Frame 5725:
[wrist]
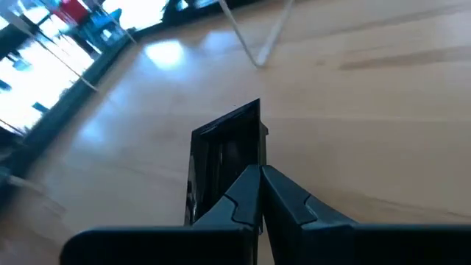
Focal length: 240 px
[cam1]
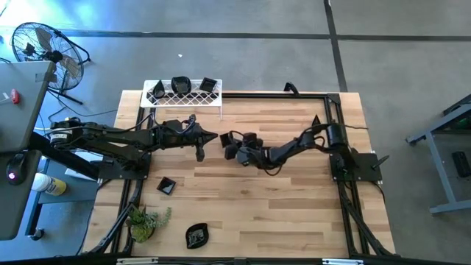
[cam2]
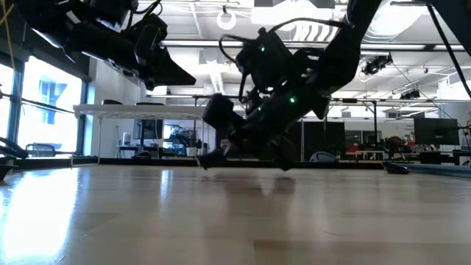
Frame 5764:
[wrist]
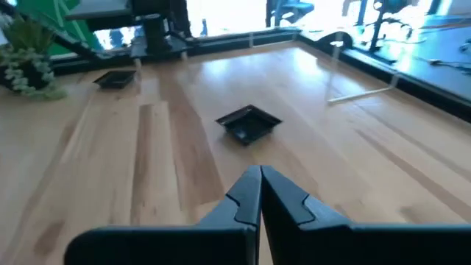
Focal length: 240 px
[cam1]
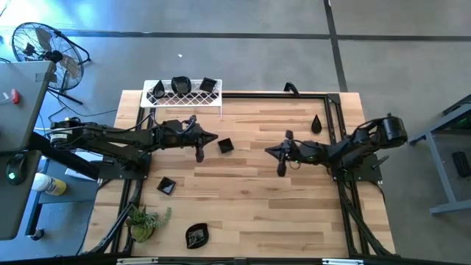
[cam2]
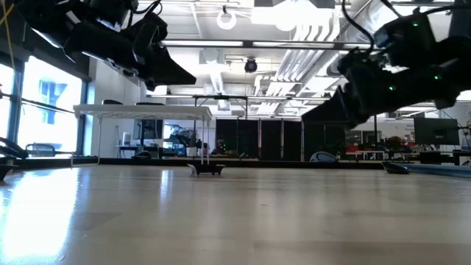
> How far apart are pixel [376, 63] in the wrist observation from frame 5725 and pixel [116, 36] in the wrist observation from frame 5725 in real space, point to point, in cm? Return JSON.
{"value_cm": 48.1}
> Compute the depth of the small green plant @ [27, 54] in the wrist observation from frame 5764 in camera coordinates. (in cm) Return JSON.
{"value_cm": 42.2}
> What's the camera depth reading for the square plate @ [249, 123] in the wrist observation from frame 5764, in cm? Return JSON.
{"value_cm": 31.9}
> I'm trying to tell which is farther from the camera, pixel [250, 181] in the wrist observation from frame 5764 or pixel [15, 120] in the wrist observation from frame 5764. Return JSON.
{"value": "pixel [15, 120] in the wrist observation from frame 5764"}
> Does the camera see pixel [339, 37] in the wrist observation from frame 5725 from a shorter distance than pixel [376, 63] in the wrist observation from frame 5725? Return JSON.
{"value": false}
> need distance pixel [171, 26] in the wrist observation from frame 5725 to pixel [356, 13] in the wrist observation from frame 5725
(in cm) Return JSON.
{"value_cm": 30.9}
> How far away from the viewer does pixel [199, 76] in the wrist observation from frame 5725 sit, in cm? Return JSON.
{"value_cm": 26.9}
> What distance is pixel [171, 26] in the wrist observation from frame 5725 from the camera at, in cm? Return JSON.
{"value_cm": 40.9}
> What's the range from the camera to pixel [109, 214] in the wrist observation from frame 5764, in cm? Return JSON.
{"value_cm": 21.7}
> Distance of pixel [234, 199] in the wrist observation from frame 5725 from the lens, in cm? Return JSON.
{"value_cm": 7.1}
